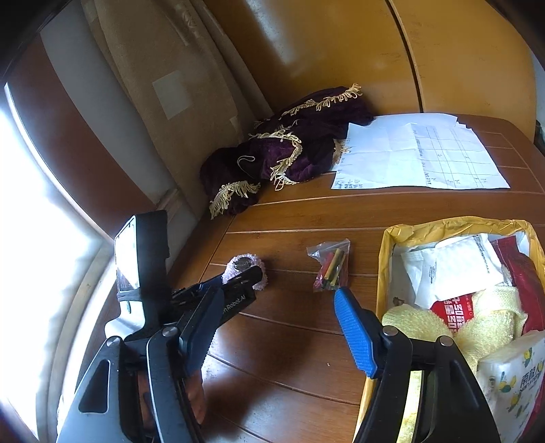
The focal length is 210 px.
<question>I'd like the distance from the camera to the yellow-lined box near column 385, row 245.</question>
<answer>approx. 15.7 cm</answer>
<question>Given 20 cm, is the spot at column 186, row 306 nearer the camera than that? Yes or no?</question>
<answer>yes</answer>
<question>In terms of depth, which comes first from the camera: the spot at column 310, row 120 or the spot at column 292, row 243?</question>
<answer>the spot at column 292, row 243</answer>
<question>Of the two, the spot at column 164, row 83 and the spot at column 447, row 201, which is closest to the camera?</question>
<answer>the spot at column 447, row 201</answer>
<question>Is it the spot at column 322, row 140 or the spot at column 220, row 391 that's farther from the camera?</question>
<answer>the spot at column 322, row 140</answer>
